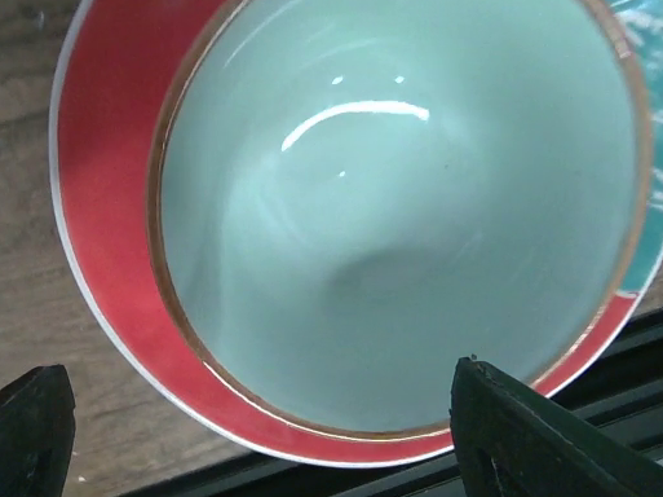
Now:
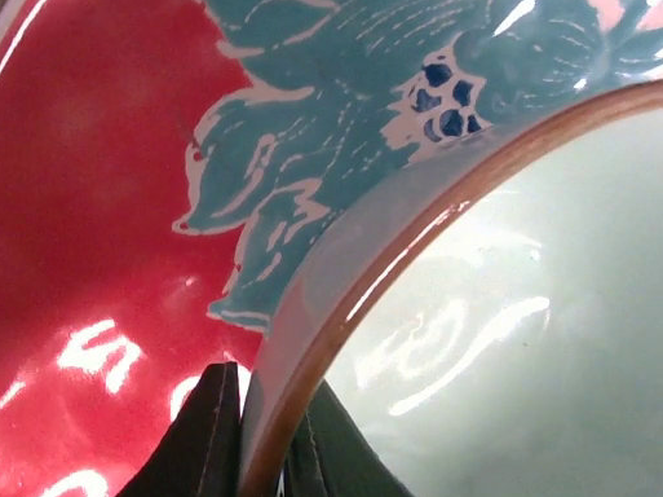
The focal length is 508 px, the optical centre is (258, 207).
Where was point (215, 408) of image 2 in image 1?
on the gripper
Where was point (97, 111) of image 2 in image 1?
out of view
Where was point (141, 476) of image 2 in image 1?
on the gripper
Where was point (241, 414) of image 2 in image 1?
on the gripper
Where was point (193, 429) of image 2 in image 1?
on the gripper
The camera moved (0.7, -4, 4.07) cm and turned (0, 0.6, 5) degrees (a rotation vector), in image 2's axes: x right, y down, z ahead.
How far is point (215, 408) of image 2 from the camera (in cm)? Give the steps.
Match in image 1: it moves with the camera, so can't triangulate
Depth ~ 7.2 cm
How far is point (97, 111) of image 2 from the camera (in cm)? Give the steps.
Match in image 1: out of view, so can't triangulate
Depth ~ 10.7 cm
